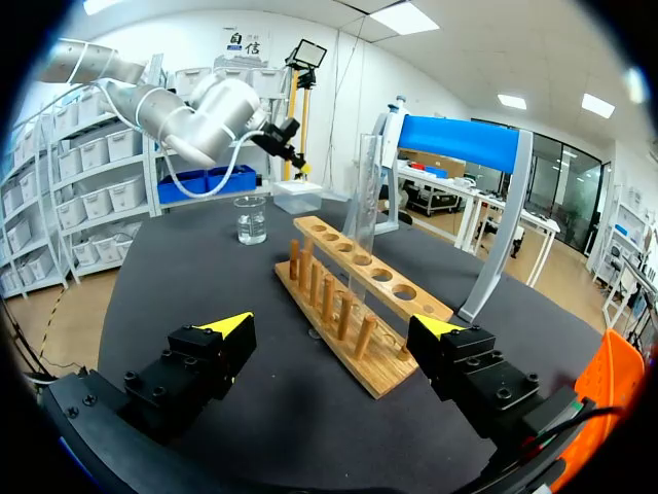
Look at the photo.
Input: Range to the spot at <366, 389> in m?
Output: 0.17 m.
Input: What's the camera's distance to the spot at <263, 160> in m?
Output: 2.17 m.
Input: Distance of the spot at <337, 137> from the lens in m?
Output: 2.58 m.
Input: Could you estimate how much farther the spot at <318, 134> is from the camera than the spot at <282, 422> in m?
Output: 2.27 m.
